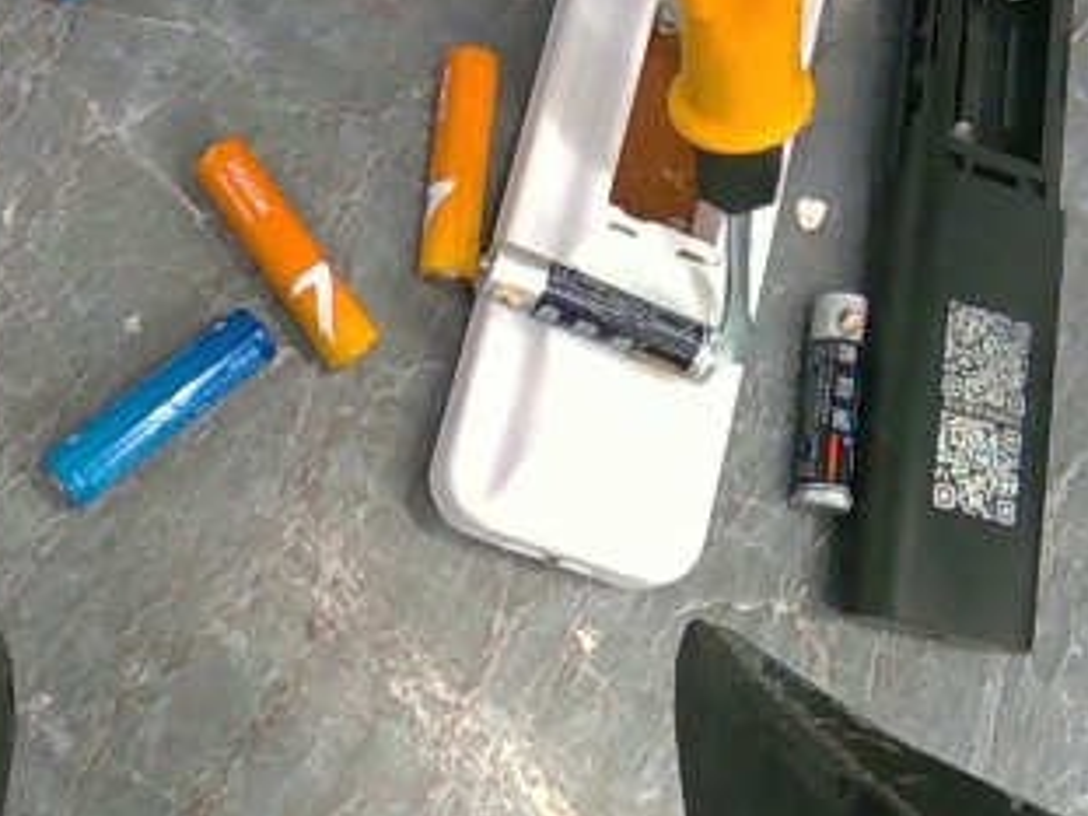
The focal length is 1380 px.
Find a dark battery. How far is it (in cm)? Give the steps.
Location: (823, 457)
Opposite edges: (821, 508), (839, 292)
Size in the image = √((839 - 821)² + (508 - 292)²) = 217 px
Actual size ≈ 4.2 cm
Depth = focal length × actual size / size in the image = 1380 × 4.2 / 217 = 26.7 cm
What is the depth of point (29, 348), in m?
0.227
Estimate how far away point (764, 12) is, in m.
0.168
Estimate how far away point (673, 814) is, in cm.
24.5
